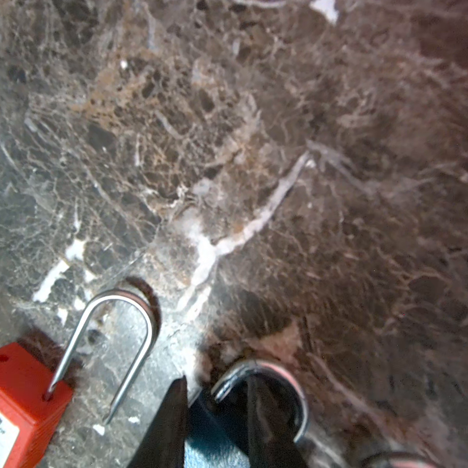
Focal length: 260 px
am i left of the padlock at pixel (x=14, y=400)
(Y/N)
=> N
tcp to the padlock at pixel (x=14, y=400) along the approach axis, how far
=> 0.007 metres or so.
